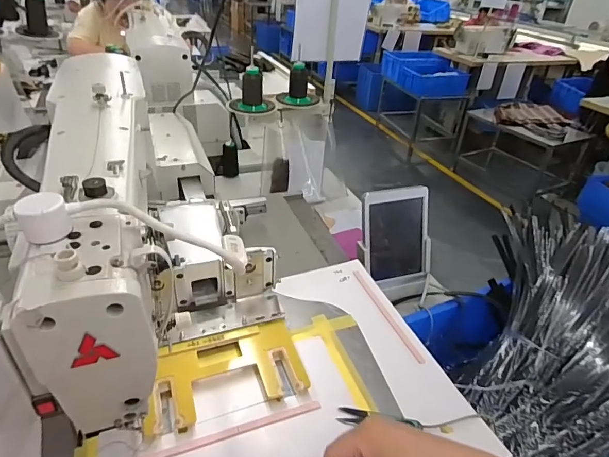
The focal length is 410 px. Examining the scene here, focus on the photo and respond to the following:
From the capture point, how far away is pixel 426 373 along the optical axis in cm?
57.9

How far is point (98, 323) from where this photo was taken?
33.6cm

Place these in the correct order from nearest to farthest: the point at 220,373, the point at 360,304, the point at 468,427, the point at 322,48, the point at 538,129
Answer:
1. the point at 468,427
2. the point at 220,373
3. the point at 360,304
4. the point at 322,48
5. the point at 538,129

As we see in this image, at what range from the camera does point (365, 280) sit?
29.05 inches

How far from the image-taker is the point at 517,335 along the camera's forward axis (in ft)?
2.52

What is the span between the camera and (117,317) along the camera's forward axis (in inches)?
13.40

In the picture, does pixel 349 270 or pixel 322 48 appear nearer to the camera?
pixel 349 270

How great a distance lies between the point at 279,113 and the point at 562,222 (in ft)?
2.28

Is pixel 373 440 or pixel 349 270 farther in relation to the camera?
pixel 349 270

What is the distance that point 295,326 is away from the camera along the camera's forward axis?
63.8cm

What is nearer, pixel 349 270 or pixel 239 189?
pixel 349 270

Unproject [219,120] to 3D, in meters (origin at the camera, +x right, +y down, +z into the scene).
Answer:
(-0.264, -0.335, 1.266)

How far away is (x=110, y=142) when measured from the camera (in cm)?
57.0

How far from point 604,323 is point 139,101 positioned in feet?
3.10

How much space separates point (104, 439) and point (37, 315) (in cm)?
24.4

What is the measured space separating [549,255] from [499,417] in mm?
323

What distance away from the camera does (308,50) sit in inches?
39.80

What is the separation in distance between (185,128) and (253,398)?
2.431 ft

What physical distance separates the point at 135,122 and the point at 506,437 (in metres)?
0.82

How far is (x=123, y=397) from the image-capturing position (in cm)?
40.1

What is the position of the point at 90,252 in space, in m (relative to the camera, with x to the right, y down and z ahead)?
(-0.191, 0.022, 0.363)

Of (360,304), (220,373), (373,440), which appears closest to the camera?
(373,440)

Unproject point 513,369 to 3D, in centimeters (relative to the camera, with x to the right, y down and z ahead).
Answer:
(37.9, 25.6, 74.0)
